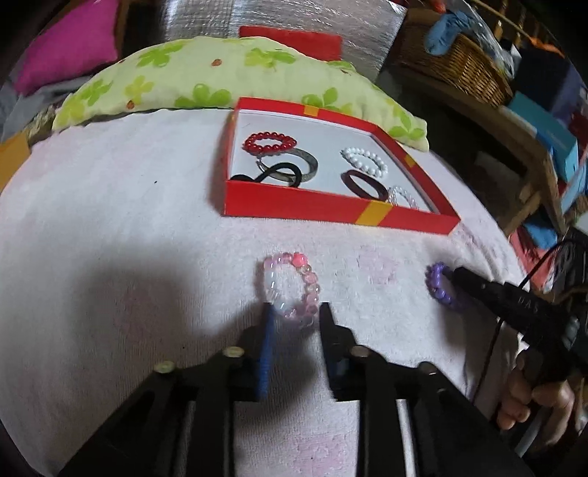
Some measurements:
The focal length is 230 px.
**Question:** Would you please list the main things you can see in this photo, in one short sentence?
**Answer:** I can see several bracelets, a red and white box, a pillow with a leafy pattern, a pale covered surface, a wicker basket and a black gripper.

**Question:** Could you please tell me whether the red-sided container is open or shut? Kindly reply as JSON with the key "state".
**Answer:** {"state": "open"}

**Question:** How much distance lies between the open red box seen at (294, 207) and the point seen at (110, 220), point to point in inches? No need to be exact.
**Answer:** A straight line from the open red box seen at (294, 207) to the point seen at (110, 220) would be 6 inches long.

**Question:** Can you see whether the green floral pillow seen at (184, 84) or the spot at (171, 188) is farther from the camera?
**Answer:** Comparing the spot at (171, 188) and the green floral pillow seen at (184, 84), the more distant object is the green floral pillow seen at (184, 84).

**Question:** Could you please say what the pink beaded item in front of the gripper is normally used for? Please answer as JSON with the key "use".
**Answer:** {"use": "worn around the wrist as jewellery"}

